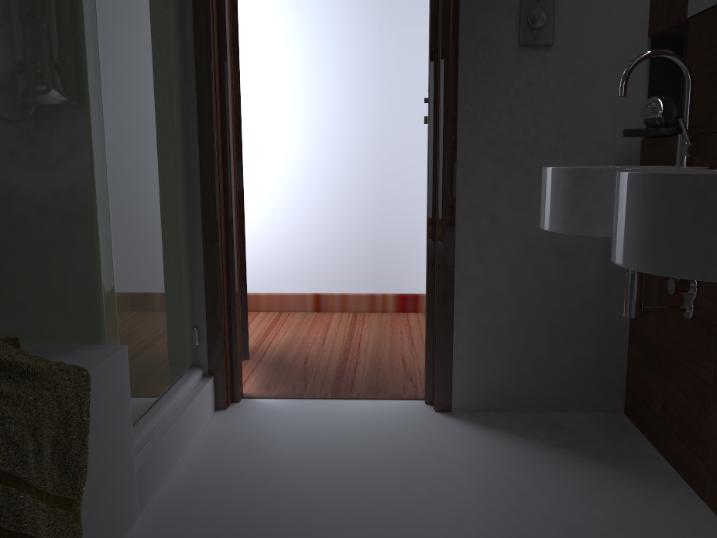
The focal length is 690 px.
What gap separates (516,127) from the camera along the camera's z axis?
7.43 feet

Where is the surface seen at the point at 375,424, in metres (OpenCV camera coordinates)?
(0.06, 0.53, 2.32)

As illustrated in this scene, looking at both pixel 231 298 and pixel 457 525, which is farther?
pixel 231 298

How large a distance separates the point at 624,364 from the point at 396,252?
178 centimetres

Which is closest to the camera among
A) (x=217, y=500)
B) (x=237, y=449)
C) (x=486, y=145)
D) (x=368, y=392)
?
(x=217, y=500)

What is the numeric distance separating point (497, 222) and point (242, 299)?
0.98 meters

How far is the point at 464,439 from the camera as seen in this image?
7.20ft

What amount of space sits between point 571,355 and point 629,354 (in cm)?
19

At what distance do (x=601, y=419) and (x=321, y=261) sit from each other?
2019 millimetres

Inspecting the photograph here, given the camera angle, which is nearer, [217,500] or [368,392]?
[217,500]

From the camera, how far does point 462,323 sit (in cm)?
238

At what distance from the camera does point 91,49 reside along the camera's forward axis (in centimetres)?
156

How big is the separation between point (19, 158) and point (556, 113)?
159 centimetres

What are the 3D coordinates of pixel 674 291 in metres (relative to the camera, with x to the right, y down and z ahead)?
(0.85, 0.06, 1.84)

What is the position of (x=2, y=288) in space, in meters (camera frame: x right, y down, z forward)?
(-0.85, 0.05, 1.66)

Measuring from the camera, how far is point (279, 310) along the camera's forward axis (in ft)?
13.2

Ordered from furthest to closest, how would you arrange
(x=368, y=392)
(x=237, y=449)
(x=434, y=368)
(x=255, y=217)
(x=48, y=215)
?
(x=255, y=217)
(x=368, y=392)
(x=434, y=368)
(x=237, y=449)
(x=48, y=215)

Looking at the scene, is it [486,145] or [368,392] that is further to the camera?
[368,392]

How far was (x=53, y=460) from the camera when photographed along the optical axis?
1243mm

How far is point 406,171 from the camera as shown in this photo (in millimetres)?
3870

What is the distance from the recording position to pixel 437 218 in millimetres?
2335

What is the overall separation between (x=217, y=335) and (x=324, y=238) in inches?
63.4

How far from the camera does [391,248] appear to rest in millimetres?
3945
